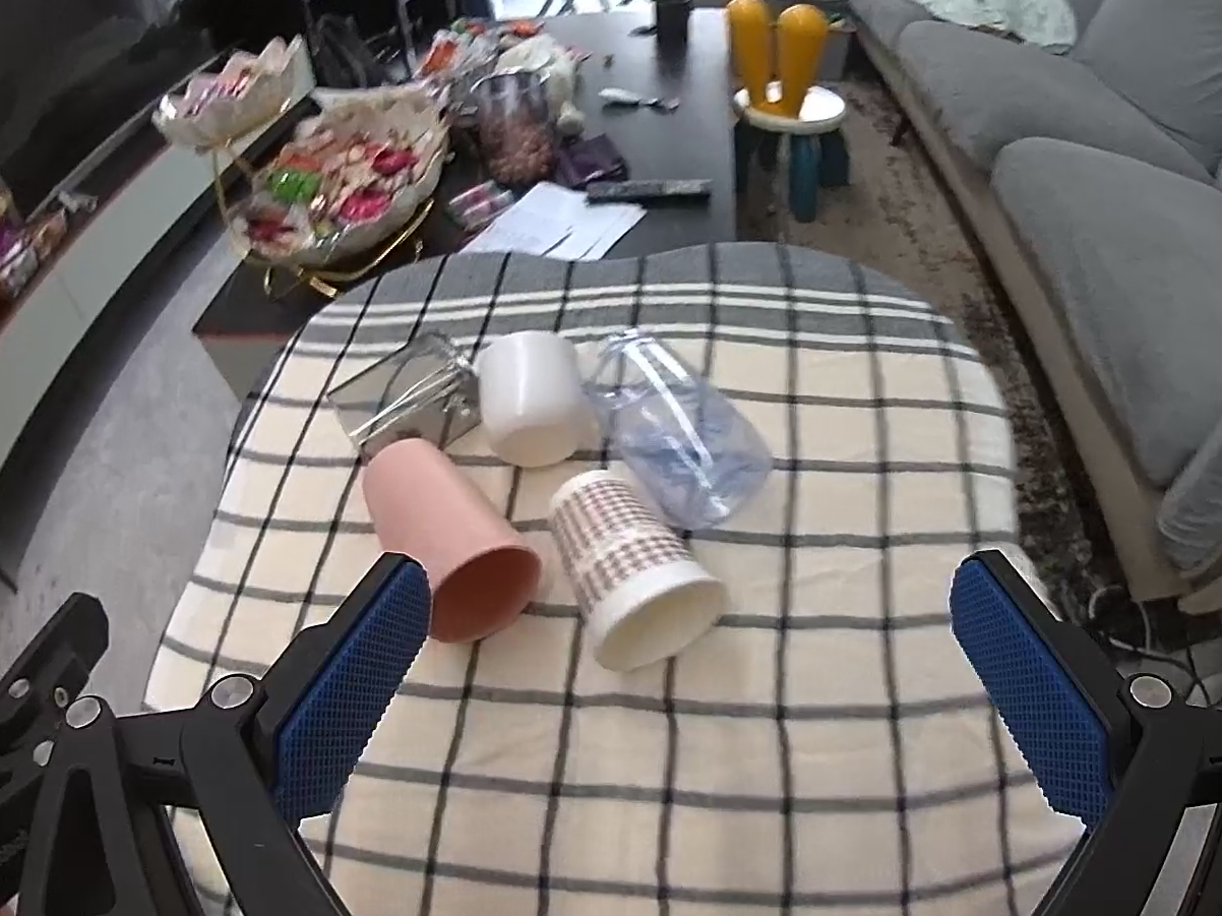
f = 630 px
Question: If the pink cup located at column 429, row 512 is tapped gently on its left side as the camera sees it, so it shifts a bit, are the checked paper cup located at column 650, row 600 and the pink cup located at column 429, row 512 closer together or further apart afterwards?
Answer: Closer together.

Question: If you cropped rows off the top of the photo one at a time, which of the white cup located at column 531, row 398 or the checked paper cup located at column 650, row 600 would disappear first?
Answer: The white cup.

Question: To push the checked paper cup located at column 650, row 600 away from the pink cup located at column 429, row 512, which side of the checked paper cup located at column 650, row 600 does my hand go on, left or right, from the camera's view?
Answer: Left.

